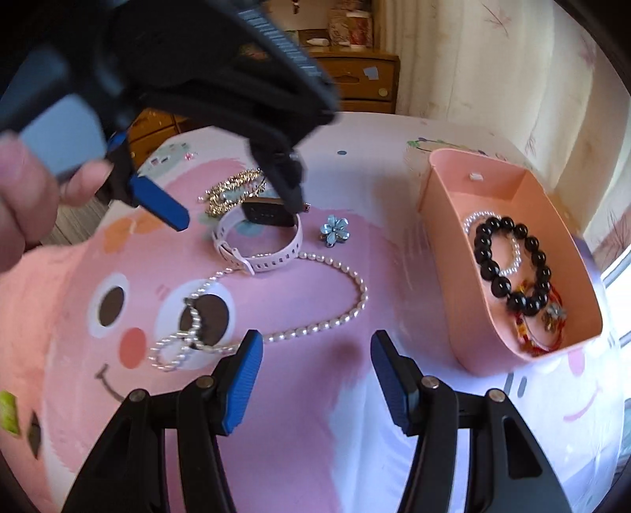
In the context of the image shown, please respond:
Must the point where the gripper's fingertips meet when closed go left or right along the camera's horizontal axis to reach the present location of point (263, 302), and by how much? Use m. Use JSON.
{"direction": "left", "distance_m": 0.036}

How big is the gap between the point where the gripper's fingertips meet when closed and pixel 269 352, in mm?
33

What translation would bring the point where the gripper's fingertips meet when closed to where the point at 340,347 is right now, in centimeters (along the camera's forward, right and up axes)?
(0.8, 1.3, -0.8)

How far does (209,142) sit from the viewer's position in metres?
0.304

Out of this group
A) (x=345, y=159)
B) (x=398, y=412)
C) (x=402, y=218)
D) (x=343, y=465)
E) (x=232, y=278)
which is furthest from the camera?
(x=345, y=159)

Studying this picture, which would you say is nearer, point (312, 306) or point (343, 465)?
point (343, 465)

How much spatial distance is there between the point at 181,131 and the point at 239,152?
772 millimetres

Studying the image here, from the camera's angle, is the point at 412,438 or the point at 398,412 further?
the point at 412,438

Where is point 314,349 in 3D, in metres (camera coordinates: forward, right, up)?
(0.137, -0.001, -0.046)

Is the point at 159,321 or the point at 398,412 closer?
the point at 398,412

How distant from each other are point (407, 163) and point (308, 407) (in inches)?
9.78

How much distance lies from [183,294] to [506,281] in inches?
9.05

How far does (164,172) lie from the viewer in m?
0.272

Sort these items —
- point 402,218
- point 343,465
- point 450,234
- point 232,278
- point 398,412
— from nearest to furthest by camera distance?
point 398,412, point 343,465, point 450,234, point 232,278, point 402,218

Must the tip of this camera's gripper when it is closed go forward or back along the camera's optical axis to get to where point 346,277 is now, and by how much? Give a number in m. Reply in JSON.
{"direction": "forward", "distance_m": 0.033}

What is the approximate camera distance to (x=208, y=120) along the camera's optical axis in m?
0.071

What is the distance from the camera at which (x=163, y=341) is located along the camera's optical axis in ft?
0.466

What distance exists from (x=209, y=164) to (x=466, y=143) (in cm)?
36.3

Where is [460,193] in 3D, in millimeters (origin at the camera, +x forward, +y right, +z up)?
(200, 143, 78)

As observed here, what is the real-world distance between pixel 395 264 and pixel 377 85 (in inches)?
30.47

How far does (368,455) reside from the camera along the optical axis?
0.100 metres

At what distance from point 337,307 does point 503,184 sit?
21.3cm

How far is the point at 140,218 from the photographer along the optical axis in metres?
0.221

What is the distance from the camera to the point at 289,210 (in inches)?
4.99

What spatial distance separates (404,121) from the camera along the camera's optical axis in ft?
0.991

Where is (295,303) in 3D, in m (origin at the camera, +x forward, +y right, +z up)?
(0.154, -0.014, -0.020)

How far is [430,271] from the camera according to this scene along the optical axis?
16.0cm
